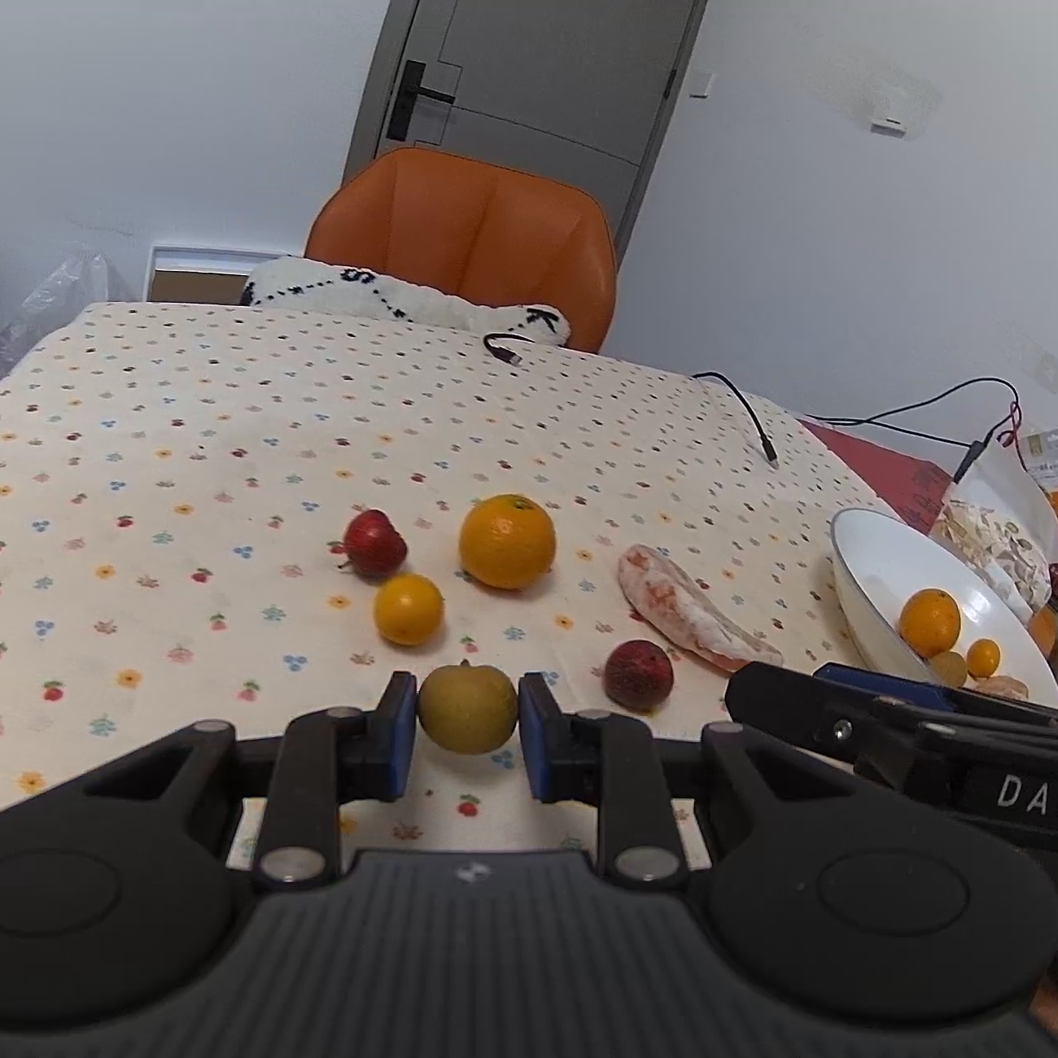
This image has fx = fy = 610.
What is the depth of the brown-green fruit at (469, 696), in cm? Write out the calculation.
Actual span ~ 2.3 cm
Edges: (456, 752), (477, 666)
Span in the image = sqrt((477 - 456)**2 + (752 - 666)**2) = 89 px
Depth = focal length * actual span / span in the image = 610 * 2.3 / 89 = 15.8 cm
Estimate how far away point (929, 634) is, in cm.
26.9
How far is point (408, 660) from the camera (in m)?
0.20
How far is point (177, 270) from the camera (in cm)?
132.9
